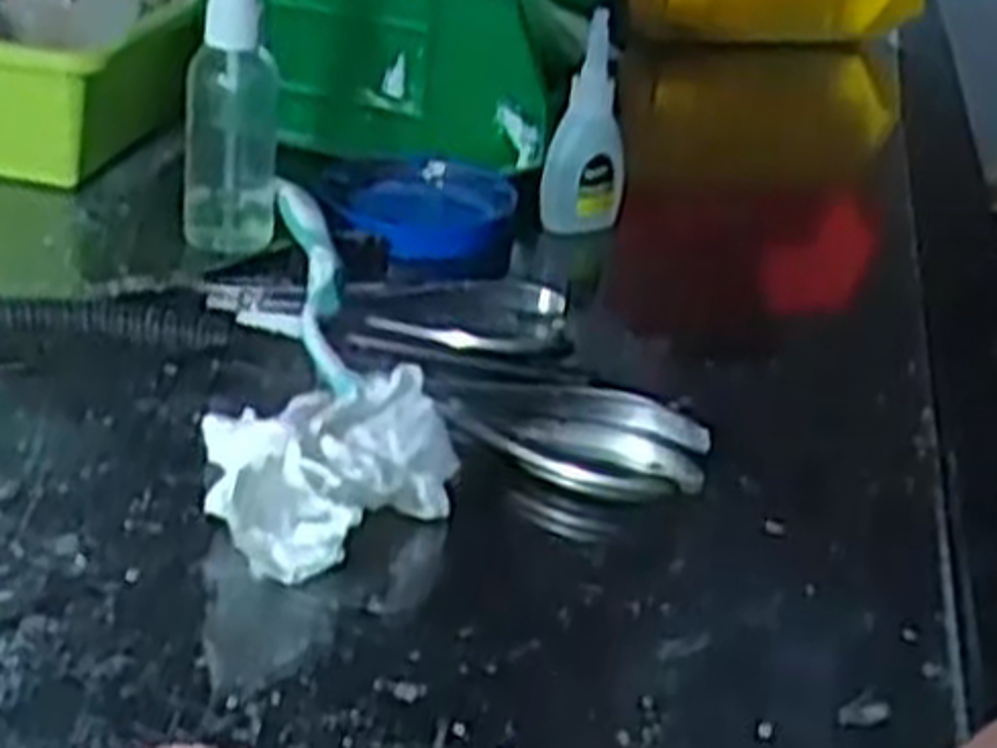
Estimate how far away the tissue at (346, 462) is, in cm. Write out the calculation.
Edges: (204, 511), (453, 447)
Physical size ≈ 7.0 cm
Apparent size = √((453 − 204)² + (511 − 447)²) = 257 px
Focal length ≈ 1600 px
Depth = focal length × physical size / apparent size = 1600 × 7.0 / 257 = 43.6 cm
